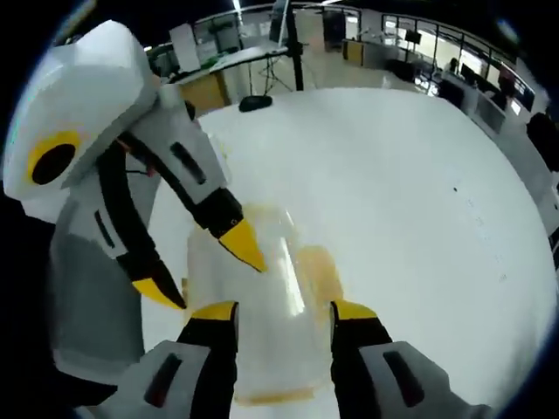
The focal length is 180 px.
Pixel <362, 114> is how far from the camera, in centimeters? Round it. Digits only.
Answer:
40
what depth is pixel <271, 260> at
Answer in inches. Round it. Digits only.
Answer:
9
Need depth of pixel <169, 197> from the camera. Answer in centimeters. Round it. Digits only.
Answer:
32
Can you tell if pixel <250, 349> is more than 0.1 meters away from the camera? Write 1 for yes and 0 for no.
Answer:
1
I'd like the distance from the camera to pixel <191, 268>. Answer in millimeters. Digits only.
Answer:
233
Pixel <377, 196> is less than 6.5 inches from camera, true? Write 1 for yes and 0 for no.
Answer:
0
